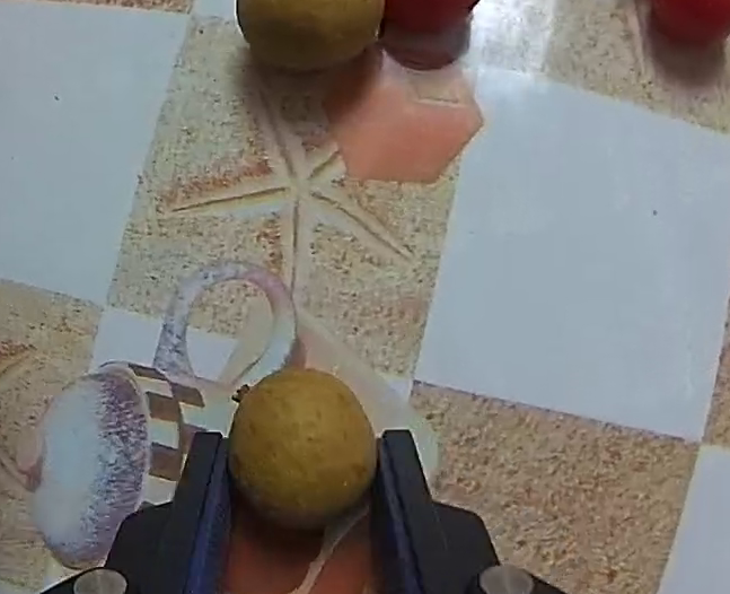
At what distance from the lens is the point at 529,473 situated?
0.131 m

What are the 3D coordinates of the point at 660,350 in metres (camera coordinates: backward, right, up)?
(-0.133, 0.061, -0.011)

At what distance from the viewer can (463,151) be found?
13.7 centimetres

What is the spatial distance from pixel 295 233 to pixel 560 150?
0.186 feet

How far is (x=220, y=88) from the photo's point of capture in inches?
5.45

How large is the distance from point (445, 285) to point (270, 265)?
34 mm

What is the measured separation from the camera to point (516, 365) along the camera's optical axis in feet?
0.435

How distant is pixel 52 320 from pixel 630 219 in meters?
0.121

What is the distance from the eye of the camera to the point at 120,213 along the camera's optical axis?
136 millimetres

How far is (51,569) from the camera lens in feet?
0.423

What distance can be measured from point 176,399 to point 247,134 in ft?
0.181

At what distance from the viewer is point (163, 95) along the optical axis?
5.45 inches

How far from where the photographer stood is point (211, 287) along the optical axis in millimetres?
135

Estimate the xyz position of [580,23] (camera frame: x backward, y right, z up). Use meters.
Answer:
(-0.140, 0.048, 0.059)

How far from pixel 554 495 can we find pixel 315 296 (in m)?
0.062

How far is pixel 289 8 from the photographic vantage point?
0.384 feet

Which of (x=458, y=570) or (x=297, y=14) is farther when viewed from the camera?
(x=297, y=14)

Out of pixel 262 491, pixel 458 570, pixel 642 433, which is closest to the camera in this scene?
pixel 458 570

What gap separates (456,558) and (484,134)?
0.086 meters

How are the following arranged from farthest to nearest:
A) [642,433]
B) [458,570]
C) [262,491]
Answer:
[642,433], [262,491], [458,570]

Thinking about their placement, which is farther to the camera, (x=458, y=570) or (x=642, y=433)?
(x=642, y=433)

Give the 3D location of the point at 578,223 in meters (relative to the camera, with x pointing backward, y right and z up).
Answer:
(-0.135, 0.043, 0.015)

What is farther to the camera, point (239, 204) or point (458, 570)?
point (239, 204)
